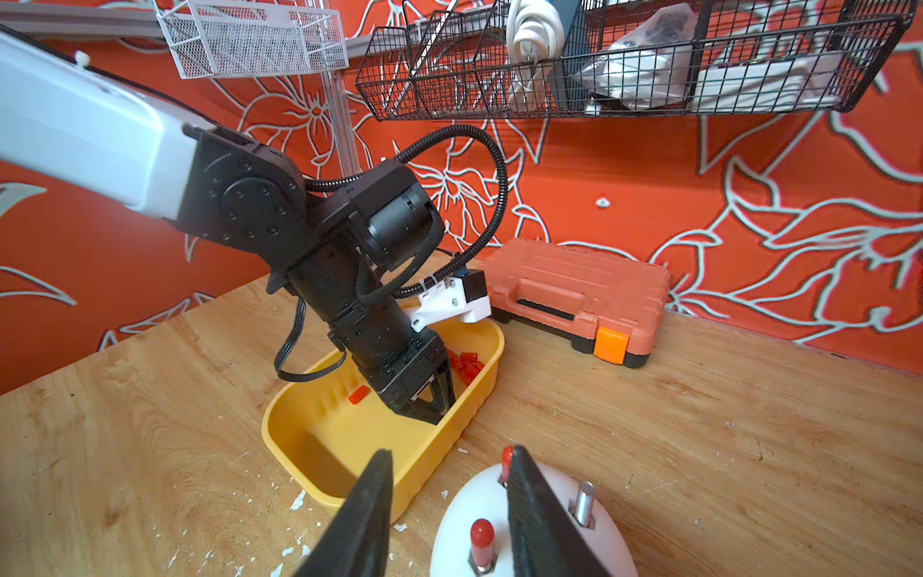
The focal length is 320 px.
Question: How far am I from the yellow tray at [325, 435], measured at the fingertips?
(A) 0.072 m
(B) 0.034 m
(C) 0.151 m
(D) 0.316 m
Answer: D

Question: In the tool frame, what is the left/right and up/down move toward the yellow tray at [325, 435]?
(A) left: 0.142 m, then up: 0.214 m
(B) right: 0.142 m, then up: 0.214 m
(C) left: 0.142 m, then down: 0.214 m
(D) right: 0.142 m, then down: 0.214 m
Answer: C

